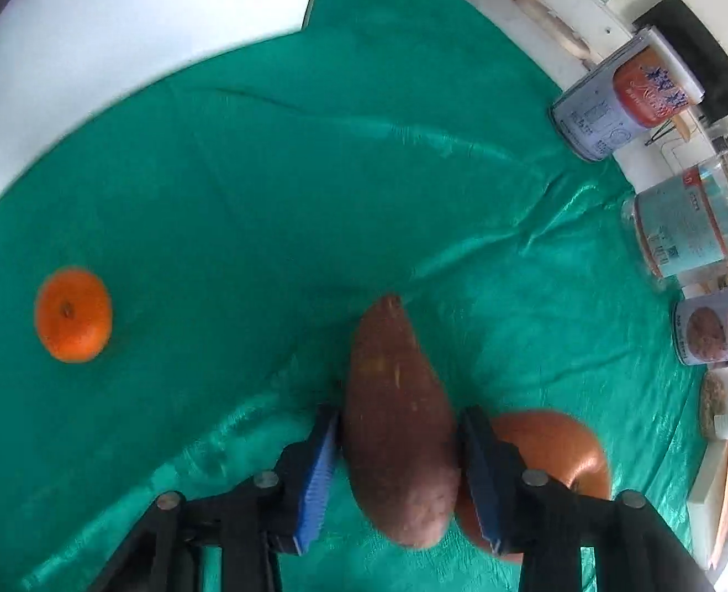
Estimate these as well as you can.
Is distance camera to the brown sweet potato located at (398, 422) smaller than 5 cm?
no
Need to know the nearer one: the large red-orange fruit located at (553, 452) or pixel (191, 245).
the large red-orange fruit located at (553, 452)
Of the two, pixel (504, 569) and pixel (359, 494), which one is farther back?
pixel (504, 569)
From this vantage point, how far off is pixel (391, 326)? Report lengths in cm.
around 11.4 cm
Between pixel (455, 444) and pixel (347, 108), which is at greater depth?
pixel (347, 108)
